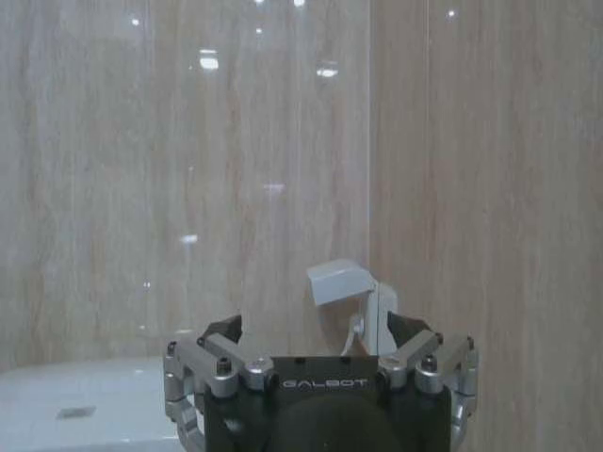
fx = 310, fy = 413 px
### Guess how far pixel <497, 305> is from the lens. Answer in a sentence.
Measured from the camera, pixel <497, 305> is 269 millimeters away.

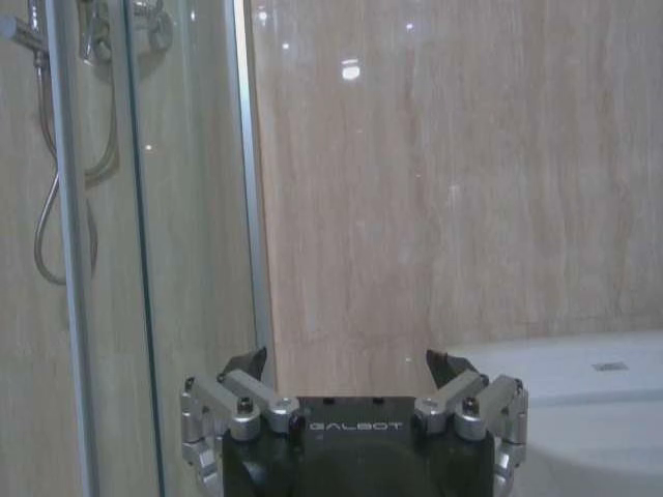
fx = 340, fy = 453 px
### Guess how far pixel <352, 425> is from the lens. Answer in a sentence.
Measured from the camera, pixel <352, 425> is 116 millimeters away.

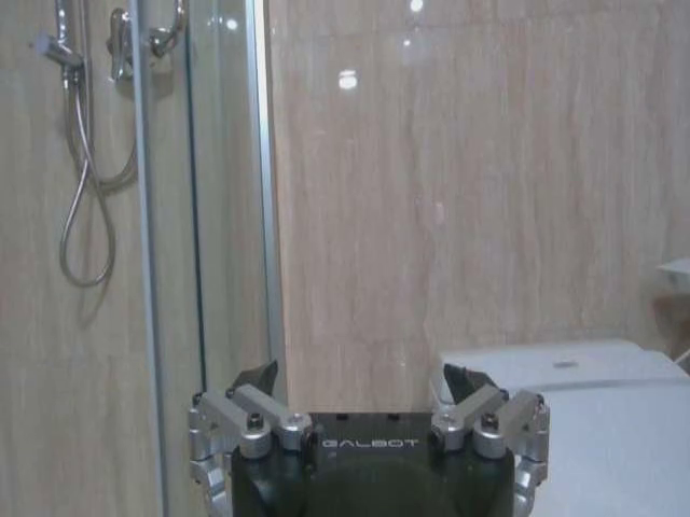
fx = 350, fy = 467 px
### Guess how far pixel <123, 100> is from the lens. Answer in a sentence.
Measured from the camera, pixel <123, 100> is 858 millimeters away.

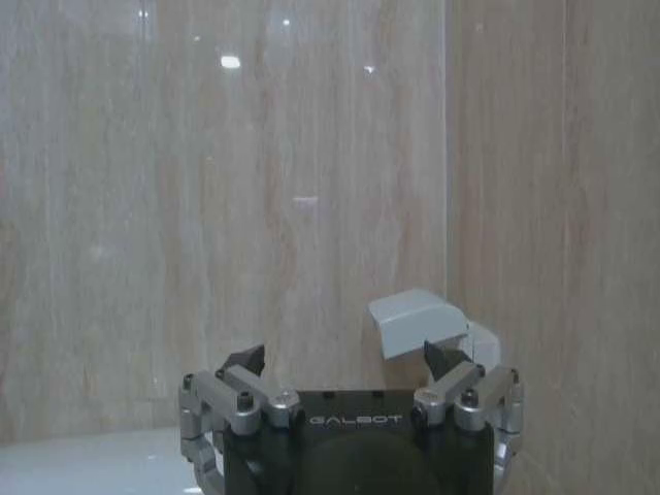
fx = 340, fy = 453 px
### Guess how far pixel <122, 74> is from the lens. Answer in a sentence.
Measured from the camera, pixel <122, 74> is 485 millimeters away.

